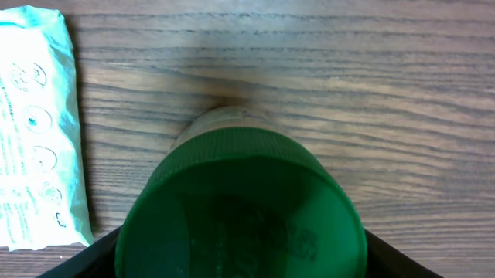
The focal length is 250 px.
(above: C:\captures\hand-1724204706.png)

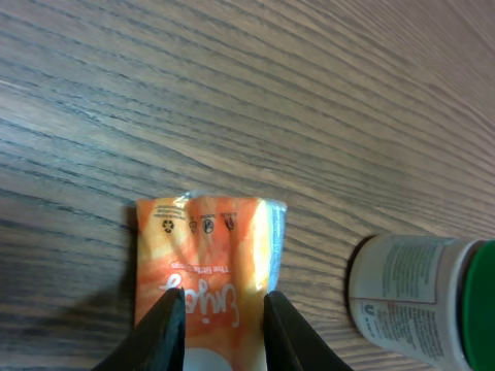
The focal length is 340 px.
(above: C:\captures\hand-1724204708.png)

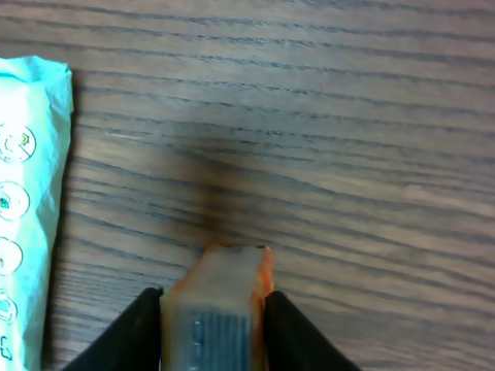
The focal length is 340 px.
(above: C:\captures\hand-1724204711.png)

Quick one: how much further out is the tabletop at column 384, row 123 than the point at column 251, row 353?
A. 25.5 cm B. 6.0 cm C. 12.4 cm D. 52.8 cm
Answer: B.
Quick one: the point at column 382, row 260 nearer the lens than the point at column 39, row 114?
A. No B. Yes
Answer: A.
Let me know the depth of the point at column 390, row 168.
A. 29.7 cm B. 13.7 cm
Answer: B.
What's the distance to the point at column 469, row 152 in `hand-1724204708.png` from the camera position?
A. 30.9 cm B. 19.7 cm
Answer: A.
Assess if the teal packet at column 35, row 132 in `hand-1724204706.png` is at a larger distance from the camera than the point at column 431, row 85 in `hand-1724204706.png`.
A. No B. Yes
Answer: A.
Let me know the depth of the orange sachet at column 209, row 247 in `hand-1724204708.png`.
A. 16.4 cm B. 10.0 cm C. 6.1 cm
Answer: B.
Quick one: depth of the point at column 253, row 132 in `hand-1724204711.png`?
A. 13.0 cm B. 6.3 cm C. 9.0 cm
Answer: A.
